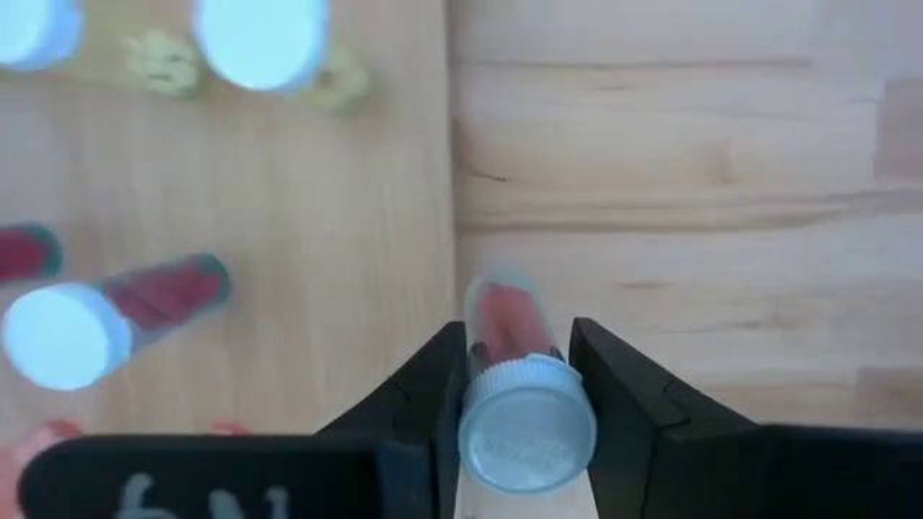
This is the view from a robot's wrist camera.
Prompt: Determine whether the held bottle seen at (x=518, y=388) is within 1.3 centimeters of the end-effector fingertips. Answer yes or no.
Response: no

